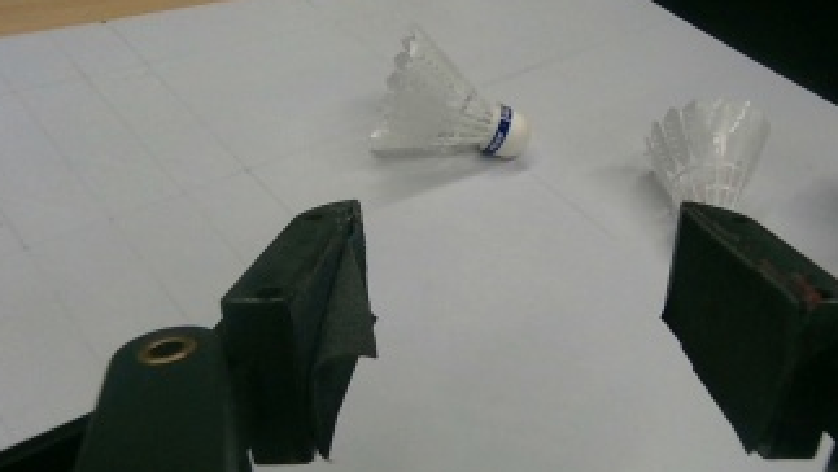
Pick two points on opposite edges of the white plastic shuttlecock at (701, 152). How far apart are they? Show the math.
True span ≈ 5.3 cm
Opposite edges: (649, 150), (758, 155)
Apparent span = √((758 - 649)² + (155 - 150)²) = 109 px
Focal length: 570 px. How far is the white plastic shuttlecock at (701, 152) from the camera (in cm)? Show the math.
Depth = focal length × true span / apparent span = 570 × 5.3 / 109 = 27.7 cm
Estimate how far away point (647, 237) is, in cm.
29.1
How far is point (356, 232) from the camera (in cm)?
10.3
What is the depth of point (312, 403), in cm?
8.1
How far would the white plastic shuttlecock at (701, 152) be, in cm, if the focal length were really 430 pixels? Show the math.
Depth = focal length × true span / apparent span = 430 × 5.3 / 109 = 20.9 cm
